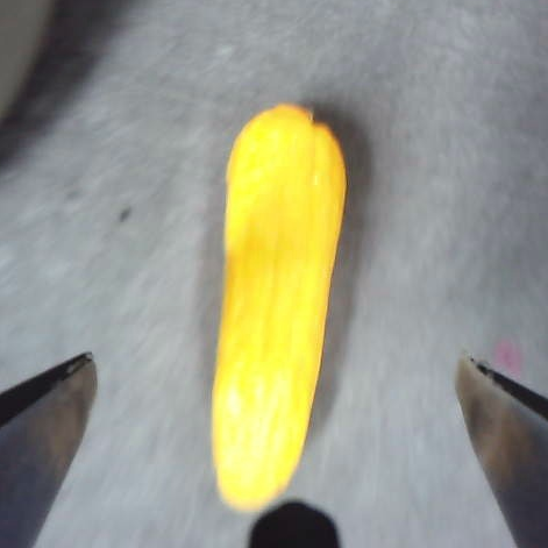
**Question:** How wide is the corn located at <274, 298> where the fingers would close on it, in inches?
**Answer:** 1.4 inches.

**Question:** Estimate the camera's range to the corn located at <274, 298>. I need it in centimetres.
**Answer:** 17.2 centimetres.

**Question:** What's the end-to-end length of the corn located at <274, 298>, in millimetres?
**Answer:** 137 millimetres.

